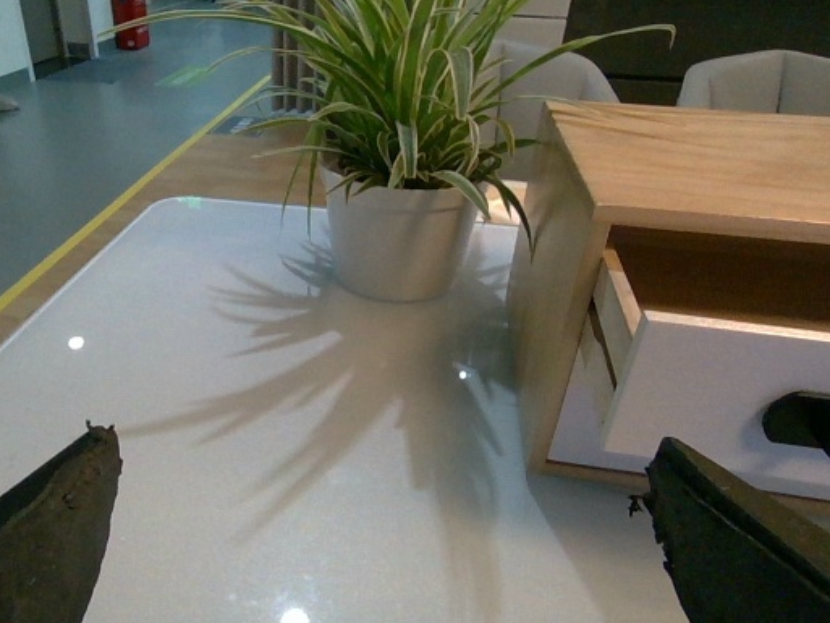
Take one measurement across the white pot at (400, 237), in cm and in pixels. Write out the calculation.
Real size ~ 14.1 cm
Opposite edges: (329, 227), (464, 254)
Size in pixels = sqrt((464 - 329)**2 + (254 - 227)**2) = 138 px
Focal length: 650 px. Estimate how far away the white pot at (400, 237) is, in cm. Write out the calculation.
Depth = focal length * real size / size in pixels = 650 * 14.1 / 138 = 66.4 cm
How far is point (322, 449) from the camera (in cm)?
49.4
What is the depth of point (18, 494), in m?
0.080
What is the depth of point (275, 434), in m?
0.507
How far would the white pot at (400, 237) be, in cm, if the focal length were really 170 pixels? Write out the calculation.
Depth = focal length * real size / size in pixels = 170 * 14.1 / 138 = 17.4 cm
